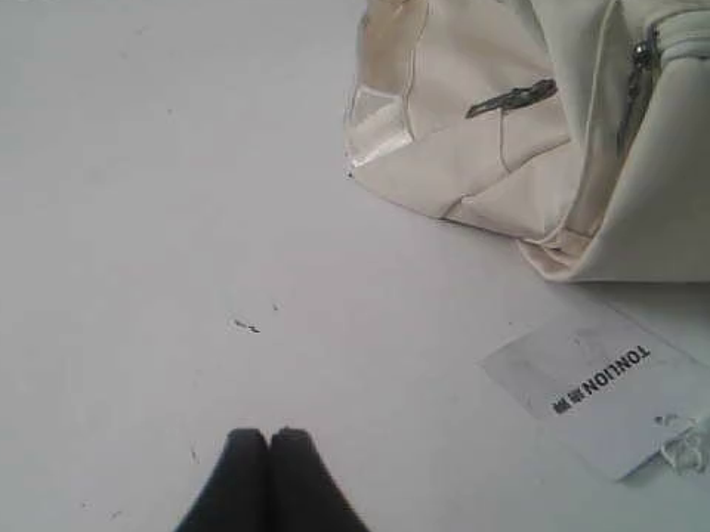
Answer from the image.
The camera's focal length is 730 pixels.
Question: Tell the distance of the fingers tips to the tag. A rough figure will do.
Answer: 0.20 metres

